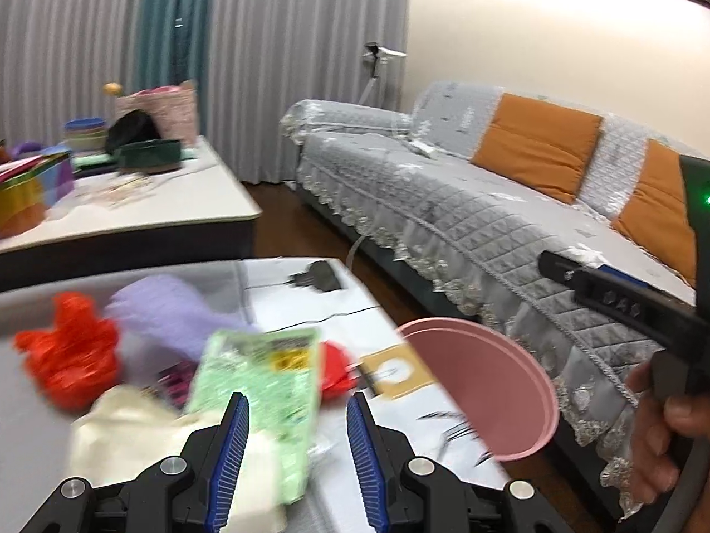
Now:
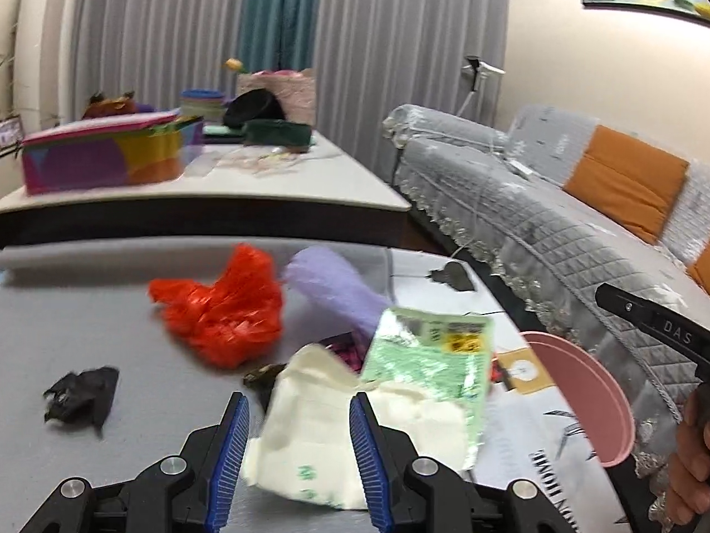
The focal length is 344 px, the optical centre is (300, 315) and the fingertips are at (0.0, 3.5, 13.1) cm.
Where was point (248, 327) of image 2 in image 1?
[81, 372]
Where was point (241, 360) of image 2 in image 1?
[87, 402]
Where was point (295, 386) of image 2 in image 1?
[98, 431]
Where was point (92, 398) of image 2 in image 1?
out of view
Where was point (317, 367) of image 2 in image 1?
[129, 407]
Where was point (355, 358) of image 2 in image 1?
[185, 389]
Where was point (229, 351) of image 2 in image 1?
[70, 396]
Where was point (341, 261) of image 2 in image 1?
[178, 287]
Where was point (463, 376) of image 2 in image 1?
[288, 398]
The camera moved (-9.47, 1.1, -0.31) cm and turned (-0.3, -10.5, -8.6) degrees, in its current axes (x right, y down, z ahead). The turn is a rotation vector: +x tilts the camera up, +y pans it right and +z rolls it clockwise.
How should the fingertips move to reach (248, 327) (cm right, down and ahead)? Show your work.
Match in image 1: (81, 372)
Lens distortion: too large to triangulate
Estimated depth ≈ 26.6 cm
Right of the camera = (x - centre x) × depth / focal length = (248 - 300) × 26.6 / 344 = -4.0 cm
Down from the camera = (y - centre y) × depth / focal length = (327 - 315) × 26.6 / 344 = 0.9 cm
From the fingertips = (right, down, depth) - fingertips = (-4.0, 0.9, 26.6) - (0.0, 3.5, 13.1) = (-4.0, -2.6, 13.5) cm
Between the fingers? no
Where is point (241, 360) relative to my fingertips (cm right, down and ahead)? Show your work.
Match in image 1: (87, 402)
Lens distortion: too large to triangulate
Estimated depth ≈ 28.0 cm
Right of the camera = (x - centre x) × depth / focal length = (241 - 300) × 28.0 / 344 = -4.8 cm
Down from the camera = (y - centre y) × depth / focal length = (360 - 315) × 28.0 / 344 = 3.7 cm
From the fingertips = (right, down, depth) - fingertips = (-4.8, 3.7, 28.0) - (0.0, 3.5, 13.1) = (-4.8, 0.2, 14.9) cm
Between the fingers? no
